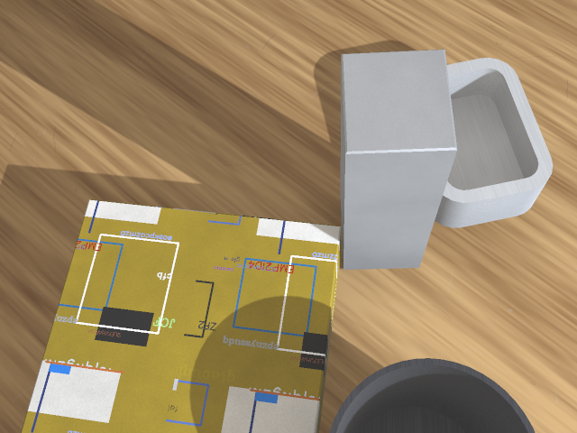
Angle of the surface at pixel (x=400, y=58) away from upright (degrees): 90
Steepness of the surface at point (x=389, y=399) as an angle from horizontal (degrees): 80
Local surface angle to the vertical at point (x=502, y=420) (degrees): 2
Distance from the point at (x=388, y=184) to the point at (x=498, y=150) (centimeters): 15.2
